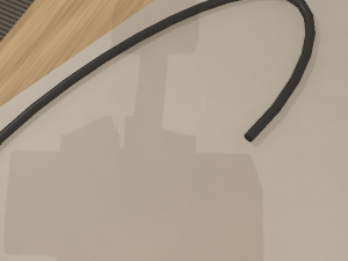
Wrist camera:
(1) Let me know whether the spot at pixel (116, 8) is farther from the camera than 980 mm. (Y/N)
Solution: N
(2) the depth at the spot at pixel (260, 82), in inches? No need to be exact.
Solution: It's about 16 in away.
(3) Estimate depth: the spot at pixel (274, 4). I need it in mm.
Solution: I'd say 431 mm.
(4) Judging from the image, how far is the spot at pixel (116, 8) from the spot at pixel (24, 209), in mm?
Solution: roughly 166 mm
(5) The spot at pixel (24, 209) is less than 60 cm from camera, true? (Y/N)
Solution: Y
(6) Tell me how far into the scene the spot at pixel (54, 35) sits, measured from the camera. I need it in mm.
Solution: It's 428 mm away.
